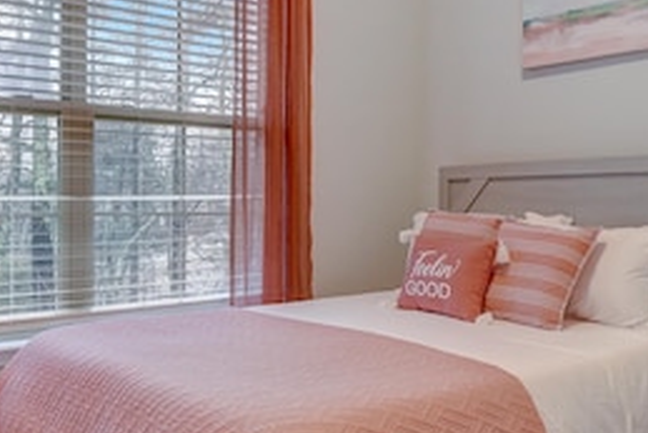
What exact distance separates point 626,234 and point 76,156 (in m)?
2.08

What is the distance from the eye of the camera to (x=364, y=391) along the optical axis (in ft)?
5.04

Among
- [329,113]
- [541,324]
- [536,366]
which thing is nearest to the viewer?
[536,366]

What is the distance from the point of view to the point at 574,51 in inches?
125

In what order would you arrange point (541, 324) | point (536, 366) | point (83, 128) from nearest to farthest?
point (536, 366), point (541, 324), point (83, 128)

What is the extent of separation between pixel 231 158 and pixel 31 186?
2.63 ft

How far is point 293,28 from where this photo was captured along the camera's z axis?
10.8ft

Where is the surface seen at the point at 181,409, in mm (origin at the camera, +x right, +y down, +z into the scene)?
(-292, 401, 1514)

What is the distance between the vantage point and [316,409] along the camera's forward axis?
1.42 m

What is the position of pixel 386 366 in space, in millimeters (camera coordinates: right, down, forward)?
(157, 370, 1767)

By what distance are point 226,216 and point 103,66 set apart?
81cm

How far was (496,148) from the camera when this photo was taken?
3556mm

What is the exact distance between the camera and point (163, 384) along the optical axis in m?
1.64

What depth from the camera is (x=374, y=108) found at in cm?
374

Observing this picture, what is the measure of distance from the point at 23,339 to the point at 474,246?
5.57 feet

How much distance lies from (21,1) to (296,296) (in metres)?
1.60

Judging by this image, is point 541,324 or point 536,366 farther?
point 541,324

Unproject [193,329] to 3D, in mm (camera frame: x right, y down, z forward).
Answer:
(-400, 354, 2283)

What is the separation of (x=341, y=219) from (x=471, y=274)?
112 cm

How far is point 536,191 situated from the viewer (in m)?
3.22

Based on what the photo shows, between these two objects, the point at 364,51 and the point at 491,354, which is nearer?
the point at 491,354

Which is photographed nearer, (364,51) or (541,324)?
(541,324)

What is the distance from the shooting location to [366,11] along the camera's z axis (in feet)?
12.2
